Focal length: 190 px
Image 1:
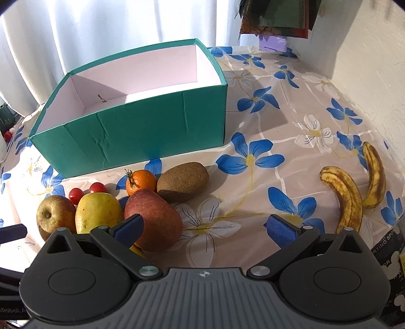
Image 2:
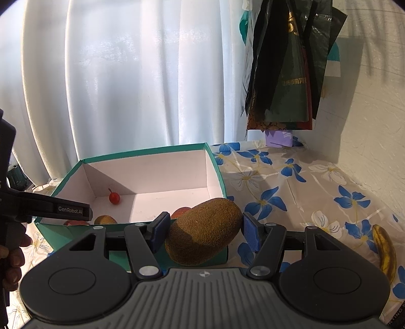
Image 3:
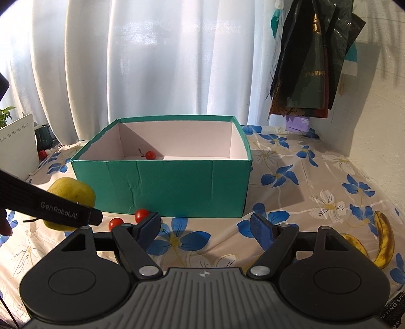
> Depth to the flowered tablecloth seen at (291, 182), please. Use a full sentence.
The estimated depth of the flowered tablecloth seen at (291, 182) from the camera is 36.9 centimeters.
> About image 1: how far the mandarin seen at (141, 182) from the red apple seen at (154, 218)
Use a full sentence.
Between the mandarin seen at (141, 182) and the red apple seen at (154, 218), the distance is 6.4 centimeters.
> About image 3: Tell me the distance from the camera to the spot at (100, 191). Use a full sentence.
Along the camera's viewing axis, the spot at (100, 191) is 27.7 centimeters out.
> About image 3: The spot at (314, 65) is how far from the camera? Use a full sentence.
The distance from the camera to the spot at (314, 65) comes out to 31.5 centimeters.
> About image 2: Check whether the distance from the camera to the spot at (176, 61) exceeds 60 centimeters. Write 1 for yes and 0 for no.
0
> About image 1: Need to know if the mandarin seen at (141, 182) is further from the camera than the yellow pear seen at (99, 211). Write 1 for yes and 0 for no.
1
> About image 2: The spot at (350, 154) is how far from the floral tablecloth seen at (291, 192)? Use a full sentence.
In the real scene, the floral tablecloth seen at (291, 192) and the spot at (350, 154) are separated by 23.1 centimeters, point to point.
